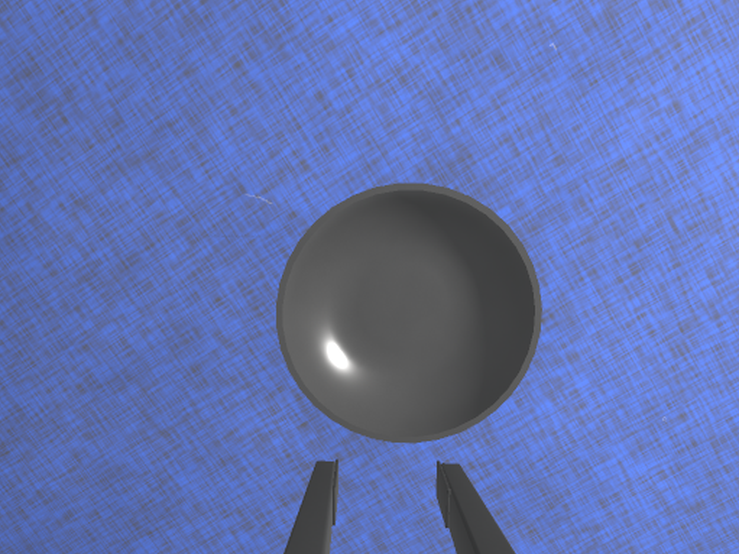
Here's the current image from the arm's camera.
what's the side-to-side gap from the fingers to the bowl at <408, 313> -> right by 1.6 cm
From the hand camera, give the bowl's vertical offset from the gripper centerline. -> up by 3.8 cm
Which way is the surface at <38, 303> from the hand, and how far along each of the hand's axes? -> left by 17.7 cm, up by 4.2 cm and forward by 9.3 cm
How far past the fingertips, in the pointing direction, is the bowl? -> 8.7 cm
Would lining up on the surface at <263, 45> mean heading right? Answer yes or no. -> no
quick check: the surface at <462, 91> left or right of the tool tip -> right
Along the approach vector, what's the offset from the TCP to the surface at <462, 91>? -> 8.7 cm
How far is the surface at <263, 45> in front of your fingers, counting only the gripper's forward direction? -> 8.8 cm
